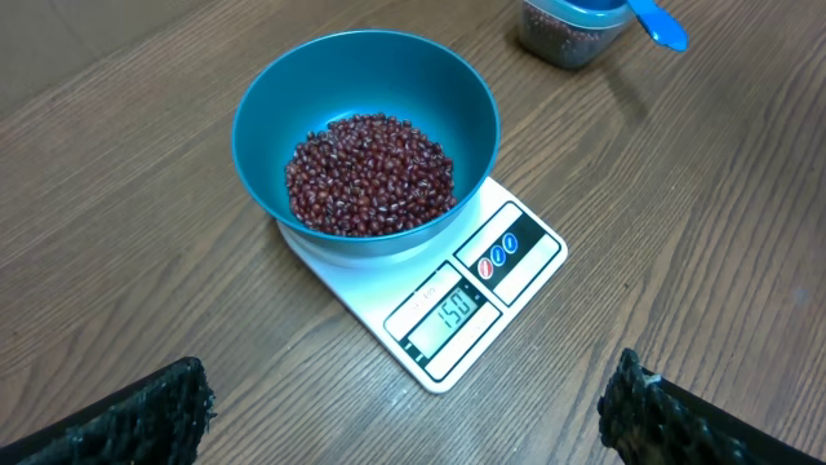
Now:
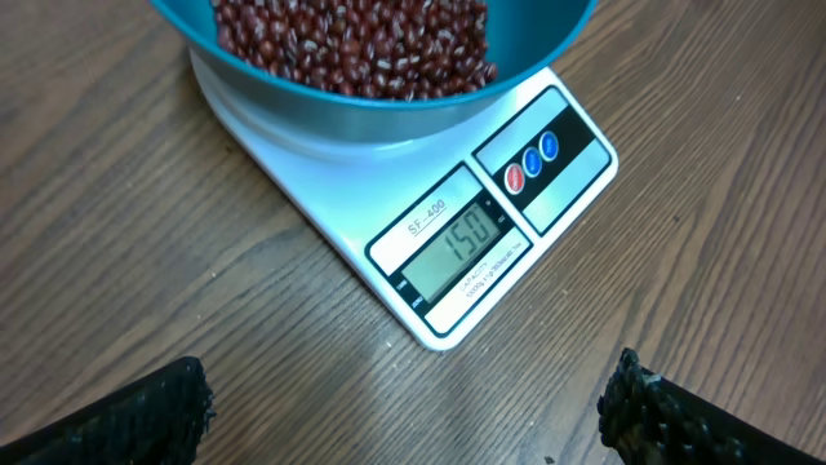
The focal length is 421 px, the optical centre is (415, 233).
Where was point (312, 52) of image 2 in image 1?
[341, 207]
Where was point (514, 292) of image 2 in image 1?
[495, 350]
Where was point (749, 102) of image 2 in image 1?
[683, 190]
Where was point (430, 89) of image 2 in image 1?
[413, 219]
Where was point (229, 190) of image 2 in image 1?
[297, 293]
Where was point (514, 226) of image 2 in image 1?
[487, 301]
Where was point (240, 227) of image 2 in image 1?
[305, 316]
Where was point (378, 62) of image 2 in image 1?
[380, 208]
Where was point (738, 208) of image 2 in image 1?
[682, 273]
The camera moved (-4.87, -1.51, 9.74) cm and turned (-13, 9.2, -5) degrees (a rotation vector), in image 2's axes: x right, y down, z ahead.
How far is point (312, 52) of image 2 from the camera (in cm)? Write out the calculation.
Same point in image 1: (341, 207)
Lens distortion: small
With the camera's turn undone = (341, 207) rotated by (13, -9.2, 5) degrees = (271, 94)
Disparity in y = 94 - 52 = 42 px
Pixels from centre = 94 - 233 = -139 px
Depth = (focal length * move down - pixels from centre * move ahead) / disparity = (421 * (-1.51) - (-139) * 9.74) / 42 = (-635.71 - (-1353.86)) / 42 = 718.15 / 42 = 17.1 cm
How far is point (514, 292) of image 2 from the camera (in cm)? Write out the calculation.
Same point in image 1: (495, 350)
Lens distortion: small
With the camera's turn undone = (495, 350) rotated by (13, -9.2, 5) degrees = (419, 254)
Disparity in x = 419 - 514 = -95 px
Pixels from centre = 419 - 415 = 4 px
Depth = (focal length * move right - pixels from centre * move ahead) / disparity = (421 * (-4.87) - 4 * 9.74) / (-95) = (-2050.27 - 38.96) / (-95) = -2089.23 / (-95) = 22.0 cm
